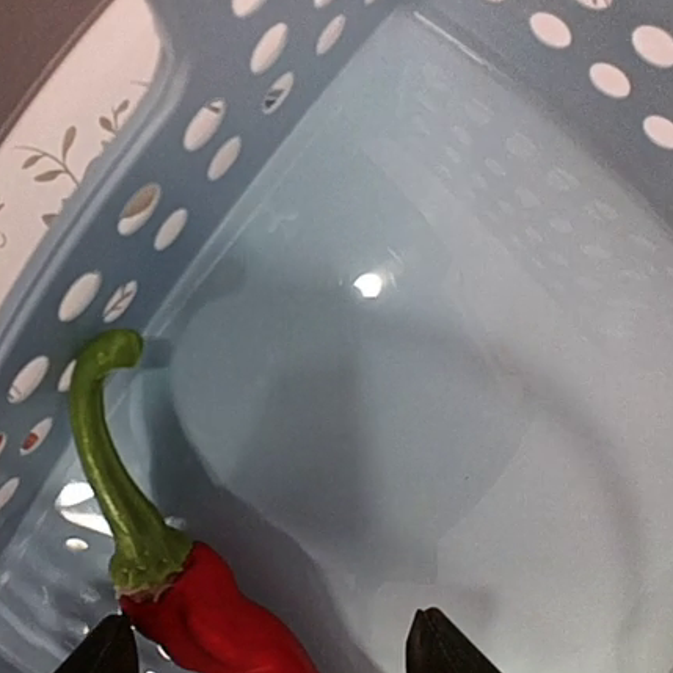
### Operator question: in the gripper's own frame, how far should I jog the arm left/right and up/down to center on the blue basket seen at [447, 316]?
Shift 1.4 in to the right and 2.0 in up.

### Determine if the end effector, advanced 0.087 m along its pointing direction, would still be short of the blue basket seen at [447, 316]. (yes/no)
no

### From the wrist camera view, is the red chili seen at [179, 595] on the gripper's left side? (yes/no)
yes

